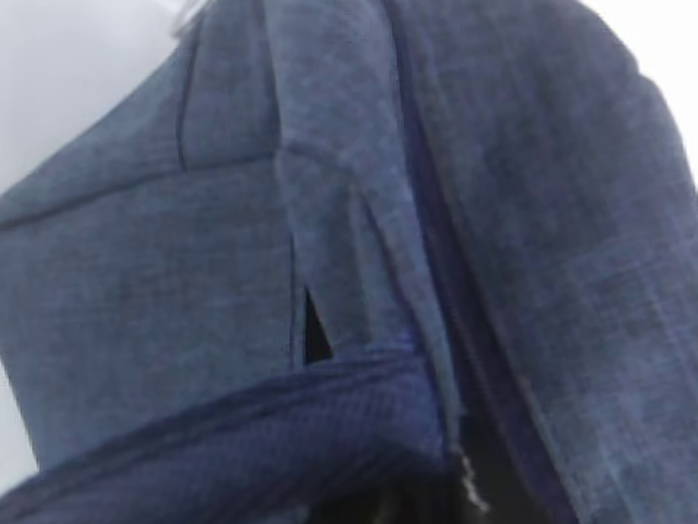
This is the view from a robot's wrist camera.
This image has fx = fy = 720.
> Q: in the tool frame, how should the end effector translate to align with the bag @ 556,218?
2.3 centimeters right, 3.9 centimeters up
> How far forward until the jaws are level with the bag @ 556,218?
1.8 centimeters
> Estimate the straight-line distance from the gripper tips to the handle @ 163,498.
4.6 centimeters
